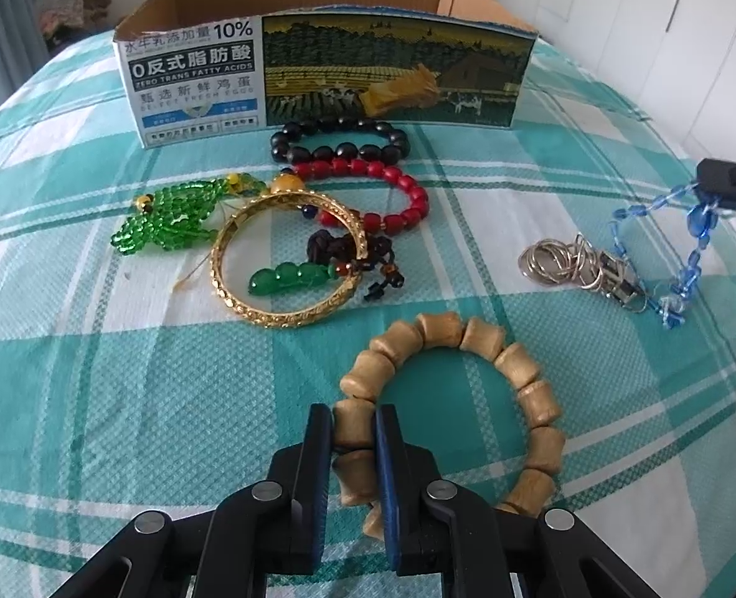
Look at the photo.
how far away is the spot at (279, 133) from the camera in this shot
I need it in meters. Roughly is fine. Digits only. 0.21
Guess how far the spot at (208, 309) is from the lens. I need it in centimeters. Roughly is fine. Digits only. 15
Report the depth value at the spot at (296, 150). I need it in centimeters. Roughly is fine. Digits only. 20
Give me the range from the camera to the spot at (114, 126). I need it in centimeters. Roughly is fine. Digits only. 23
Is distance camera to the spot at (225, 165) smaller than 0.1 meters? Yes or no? no
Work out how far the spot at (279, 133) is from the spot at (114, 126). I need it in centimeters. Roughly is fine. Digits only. 15
